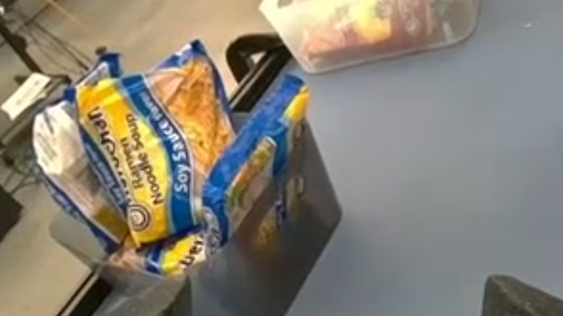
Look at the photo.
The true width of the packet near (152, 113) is 10 centimeters.
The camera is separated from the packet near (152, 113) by 45 centimeters.
